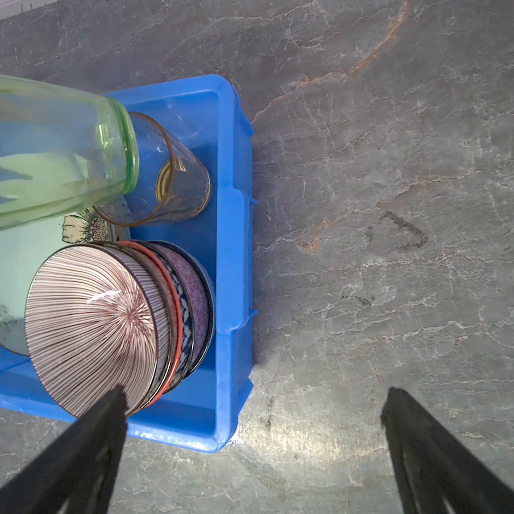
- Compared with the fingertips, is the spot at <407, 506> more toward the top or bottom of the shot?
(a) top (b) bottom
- b
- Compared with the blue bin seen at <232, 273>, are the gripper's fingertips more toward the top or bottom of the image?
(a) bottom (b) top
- a
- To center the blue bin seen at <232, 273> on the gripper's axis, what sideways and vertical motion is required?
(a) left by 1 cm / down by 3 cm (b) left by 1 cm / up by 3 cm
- a
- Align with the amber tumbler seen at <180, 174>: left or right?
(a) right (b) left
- b
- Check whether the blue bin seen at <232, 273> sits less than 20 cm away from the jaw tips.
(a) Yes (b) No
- a
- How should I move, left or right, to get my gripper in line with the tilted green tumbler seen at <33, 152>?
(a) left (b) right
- a
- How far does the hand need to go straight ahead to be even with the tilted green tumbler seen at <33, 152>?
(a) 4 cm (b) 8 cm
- b
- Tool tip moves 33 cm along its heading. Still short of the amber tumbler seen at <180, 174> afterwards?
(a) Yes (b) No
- b
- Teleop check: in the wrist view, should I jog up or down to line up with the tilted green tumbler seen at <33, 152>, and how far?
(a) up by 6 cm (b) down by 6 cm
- a
